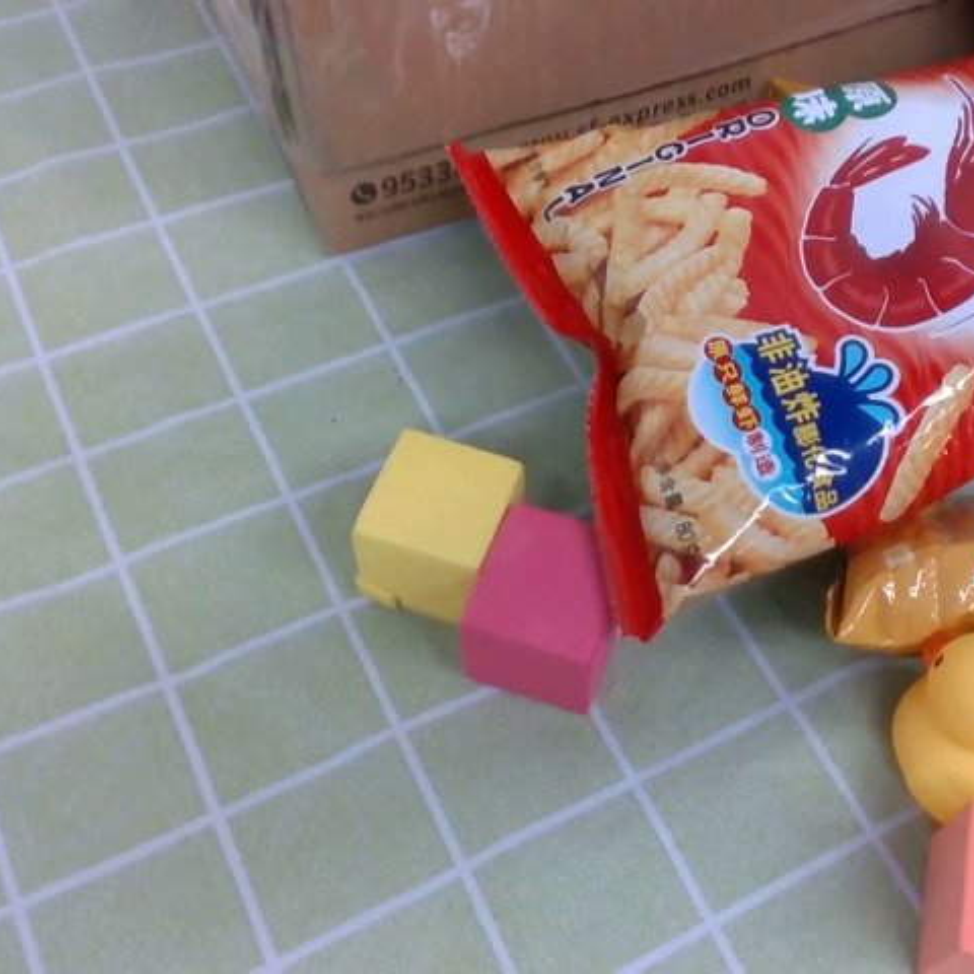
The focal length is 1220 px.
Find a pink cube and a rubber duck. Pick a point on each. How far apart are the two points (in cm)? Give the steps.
Pink cube: at (534, 605), depth ≈ 31.2 cm
Rubber duck: at (968, 733), depth ≈ 31.3 cm
Difference in the image plane ≈ 11.5 cm
Depth difference = 31.3 − 31.2 = 0.1 cm
Distance = √(difference in the image plane² + depth difference²) = √(11.5² + 0.1²) = 11.5 cm
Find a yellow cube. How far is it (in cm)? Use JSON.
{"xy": [433, 520], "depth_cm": 32.3}
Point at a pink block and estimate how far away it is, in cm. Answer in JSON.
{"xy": [968, 893], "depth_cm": 28.8}
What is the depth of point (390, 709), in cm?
33.3
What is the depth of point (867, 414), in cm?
31.8
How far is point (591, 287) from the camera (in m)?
0.341
